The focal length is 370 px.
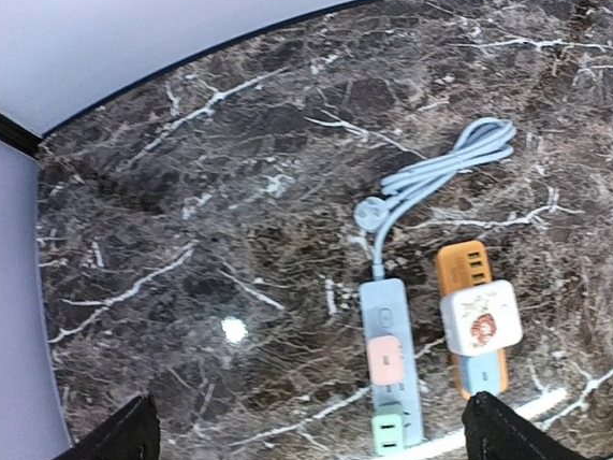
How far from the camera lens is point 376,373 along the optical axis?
0.30m

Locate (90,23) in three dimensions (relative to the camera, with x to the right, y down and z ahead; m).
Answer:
(-0.300, -0.285, 0.395)

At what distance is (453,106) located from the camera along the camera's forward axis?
418 millimetres

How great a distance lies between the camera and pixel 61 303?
0.45 meters

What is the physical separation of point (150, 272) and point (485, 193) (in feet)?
1.36

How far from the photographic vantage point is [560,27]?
0.42 m

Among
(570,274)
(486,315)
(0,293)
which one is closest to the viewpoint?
(486,315)

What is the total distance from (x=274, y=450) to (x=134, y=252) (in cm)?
29.8

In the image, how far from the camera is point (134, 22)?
42.5 centimetres

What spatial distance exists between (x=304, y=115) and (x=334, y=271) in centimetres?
19.7

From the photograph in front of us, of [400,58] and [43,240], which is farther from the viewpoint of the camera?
[43,240]

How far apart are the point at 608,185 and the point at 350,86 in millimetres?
364

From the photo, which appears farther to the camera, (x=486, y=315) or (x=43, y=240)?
(x=43, y=240)

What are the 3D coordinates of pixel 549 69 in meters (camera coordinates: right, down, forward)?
(0.342, -0.225, 0.408)

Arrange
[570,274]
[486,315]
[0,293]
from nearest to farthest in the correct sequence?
[486,315] < [570,274] < [0,293]

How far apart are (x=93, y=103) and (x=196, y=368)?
1.530 feet

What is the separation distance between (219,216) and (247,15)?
30.2 centimetres

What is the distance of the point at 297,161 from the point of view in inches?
17.08

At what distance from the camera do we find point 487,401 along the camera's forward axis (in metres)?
0.09

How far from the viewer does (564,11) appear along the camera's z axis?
426 millimetres

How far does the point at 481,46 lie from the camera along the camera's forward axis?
43.2 centimetres

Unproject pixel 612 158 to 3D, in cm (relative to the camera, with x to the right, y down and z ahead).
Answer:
(40.6, -9.3, 36.6)

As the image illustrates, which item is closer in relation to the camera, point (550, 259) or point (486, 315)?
point (486, 315)
